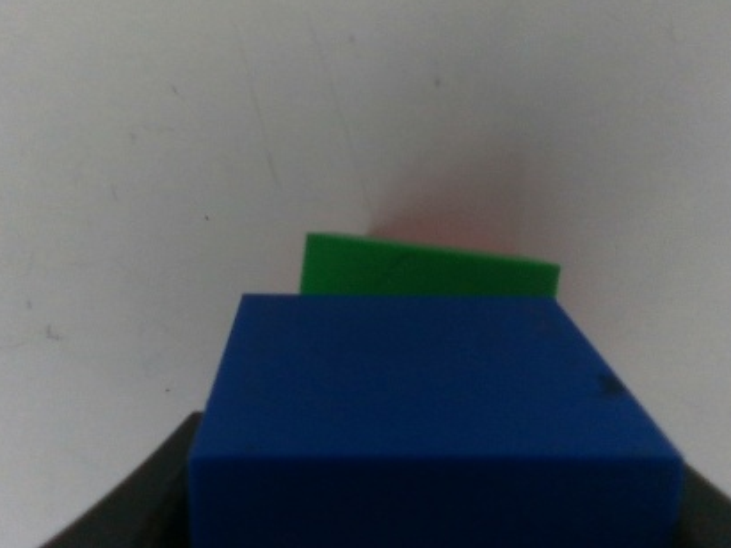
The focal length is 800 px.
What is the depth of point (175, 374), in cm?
26.5
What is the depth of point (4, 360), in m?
0.265
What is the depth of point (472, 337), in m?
0.140
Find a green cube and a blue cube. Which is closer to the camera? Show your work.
Green cube: pixel (353, 264), depth ≈ 18.7 cm
Blue cube: pixel (433, 454), depth ≈ 10.2 cm
Depths: 10.2 < 18.7
Closer to the camera: blue cube
